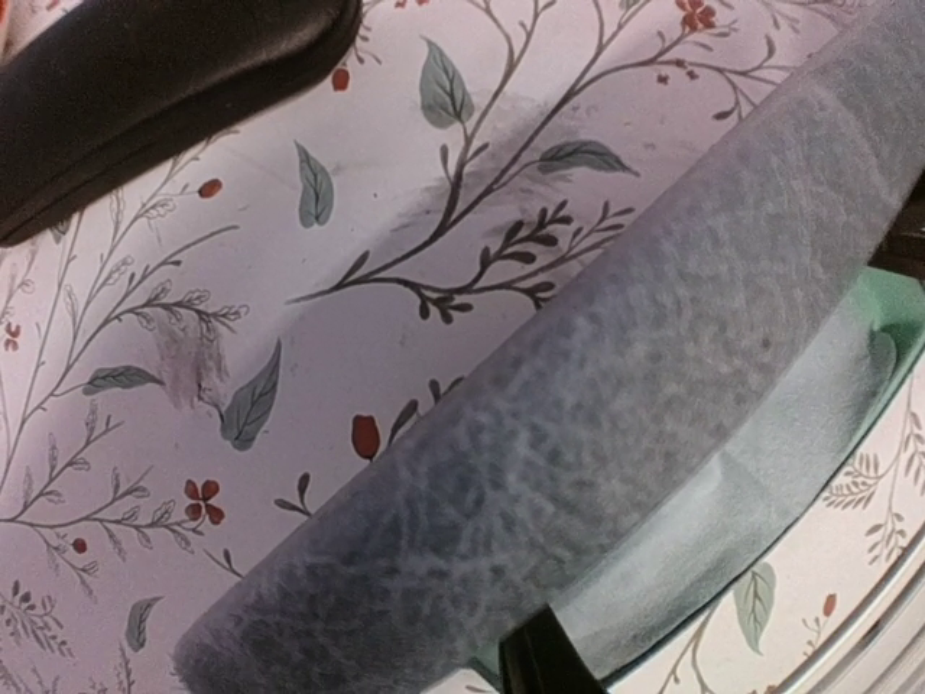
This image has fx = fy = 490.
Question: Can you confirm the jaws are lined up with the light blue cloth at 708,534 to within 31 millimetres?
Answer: no

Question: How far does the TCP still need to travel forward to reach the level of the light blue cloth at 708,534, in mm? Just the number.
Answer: 17

